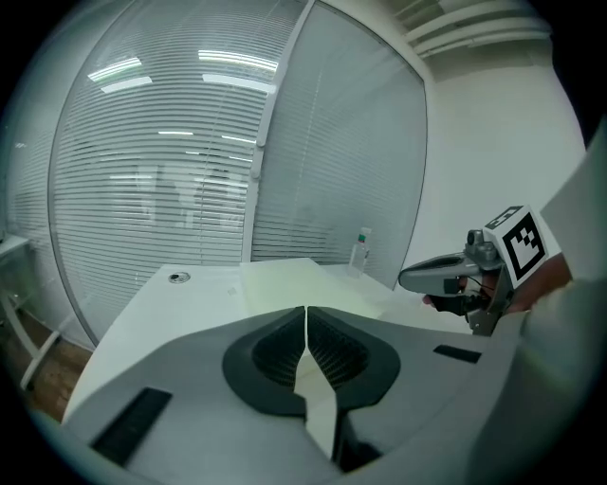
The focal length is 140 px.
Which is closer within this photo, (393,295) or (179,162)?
(179,162)

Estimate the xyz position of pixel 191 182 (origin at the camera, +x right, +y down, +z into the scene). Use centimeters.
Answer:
(-38.4, -19.0, 39.0)

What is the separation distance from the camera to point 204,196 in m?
0.42

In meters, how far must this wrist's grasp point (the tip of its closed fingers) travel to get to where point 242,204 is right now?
0.47

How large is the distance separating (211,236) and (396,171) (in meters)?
1.03

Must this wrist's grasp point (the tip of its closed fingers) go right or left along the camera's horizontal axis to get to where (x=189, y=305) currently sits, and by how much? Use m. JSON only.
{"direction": "left", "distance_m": 0.275}

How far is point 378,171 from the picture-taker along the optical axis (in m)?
0.69

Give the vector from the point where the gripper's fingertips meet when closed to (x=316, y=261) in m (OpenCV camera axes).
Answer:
(0.045, 0.057, 0.565)

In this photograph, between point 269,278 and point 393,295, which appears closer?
point 269,278

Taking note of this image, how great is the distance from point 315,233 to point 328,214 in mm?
105

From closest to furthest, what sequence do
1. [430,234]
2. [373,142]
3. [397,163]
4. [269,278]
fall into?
[269,278] < [373,142] < [397,163] < [430,234]

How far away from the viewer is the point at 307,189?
1.863 ft

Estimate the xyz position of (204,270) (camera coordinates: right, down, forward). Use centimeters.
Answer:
(-34.0, 10.7, 42.1)

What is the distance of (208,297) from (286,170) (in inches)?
19.42

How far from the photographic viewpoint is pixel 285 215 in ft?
1.83

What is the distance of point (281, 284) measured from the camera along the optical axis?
0.33 meters

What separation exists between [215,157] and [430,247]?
134.8 cm

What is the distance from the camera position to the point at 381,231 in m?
0.82

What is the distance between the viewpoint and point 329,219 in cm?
64.5

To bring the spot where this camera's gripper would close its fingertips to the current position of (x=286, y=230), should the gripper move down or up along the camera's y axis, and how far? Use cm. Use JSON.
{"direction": "up", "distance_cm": 8.7}

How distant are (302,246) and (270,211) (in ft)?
0.67

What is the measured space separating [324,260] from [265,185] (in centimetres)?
43.8

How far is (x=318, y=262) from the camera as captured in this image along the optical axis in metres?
0.68

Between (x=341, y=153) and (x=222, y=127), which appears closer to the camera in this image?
(x=222, y=127)

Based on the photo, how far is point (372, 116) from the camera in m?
0.59

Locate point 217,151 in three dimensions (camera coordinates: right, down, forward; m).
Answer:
(-0.295, -0.297, 0.397)

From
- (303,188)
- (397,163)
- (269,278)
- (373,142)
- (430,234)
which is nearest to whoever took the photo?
(269,278)
